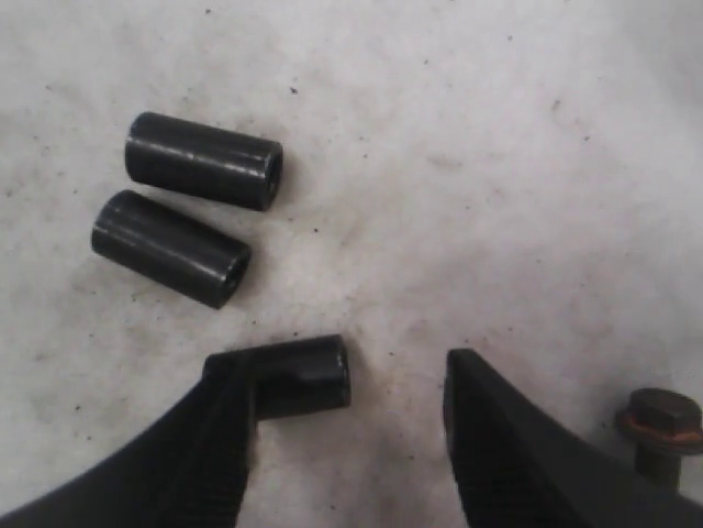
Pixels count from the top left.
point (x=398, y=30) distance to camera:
13.7 centimetres
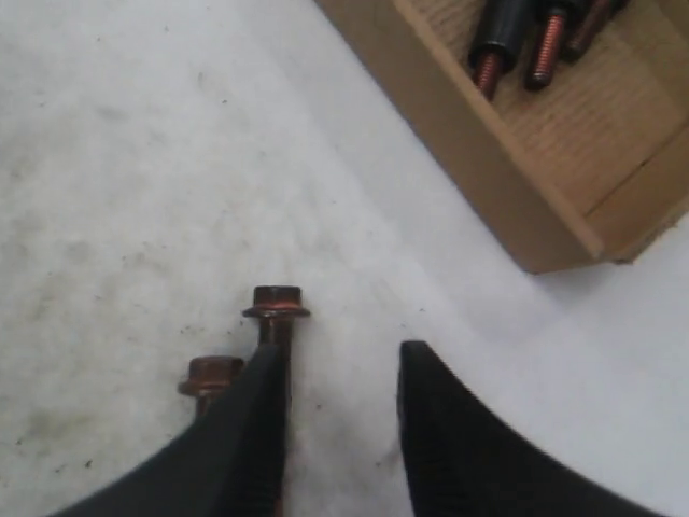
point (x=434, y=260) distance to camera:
18.4 centimetres
